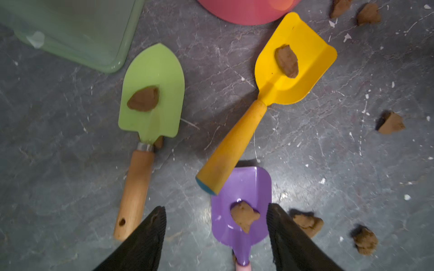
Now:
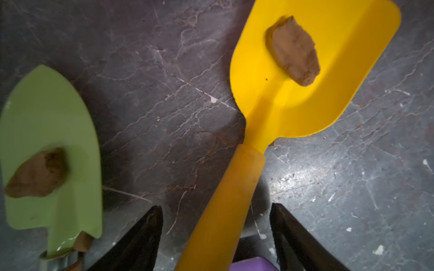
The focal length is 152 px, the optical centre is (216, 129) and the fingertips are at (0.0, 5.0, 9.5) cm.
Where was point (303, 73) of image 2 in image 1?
[290, 71]
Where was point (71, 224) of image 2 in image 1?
[155, 130]
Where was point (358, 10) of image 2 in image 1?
[320, 49]
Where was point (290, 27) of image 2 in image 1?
[287, 49]
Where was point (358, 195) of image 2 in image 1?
[313, 146]
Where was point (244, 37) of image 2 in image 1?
[264, 50]
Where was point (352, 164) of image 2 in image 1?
[311, 127]
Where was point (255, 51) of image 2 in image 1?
[268, 58]
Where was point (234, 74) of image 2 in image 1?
[257, 67]
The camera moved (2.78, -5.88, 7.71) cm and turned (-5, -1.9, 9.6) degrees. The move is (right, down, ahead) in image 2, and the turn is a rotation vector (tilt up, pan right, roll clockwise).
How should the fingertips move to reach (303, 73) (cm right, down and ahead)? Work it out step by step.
Match in image 1: (290, 71)
Lens distortion: small, but non-square pixels can throw off triangulation
Estimated depth ~ 8.4 cm
Right of the camera ~ 4.8 cm
Down from the camera ~ -2.9 cm
From the fingertips = (right, down, depth) - fingertips = (4.8, -2.9, 8.4) - (0.0, 5.0, 9.5) = (4.8, -7.9, -1.1) cm
Between the fingers? no
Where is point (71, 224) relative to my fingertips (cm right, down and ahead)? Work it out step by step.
Match in image 1: (155, 130)
Lens distortion: small
With the camera's turn undone = (155, 130) rotated by (5, 1.9, -9.6) degrees = (161, 126)
Shift in y = 126 - 224 = -98 px
Pixels from centre = 126 - 129 = -3 px
Depth = (focal length * move down - pixels from centre * move ahead) / shift = (152 * (-5.88) - (-3) * 7.71) / (-98) = (-893.76 - (-23.13)) / (-98) = -870.63 / (-98) = 8.9 cm
Right of the camera ~ -8.5 cm
Down from the camera ~ 5.2 cm
From the fingertips = (right, down, depth) - fingertips = (-8.5, 5.2, 8.9) - (0.0, 5.0, 9.5) = (-8.5, 0.2, -0.6) cm
Between the fingers? no
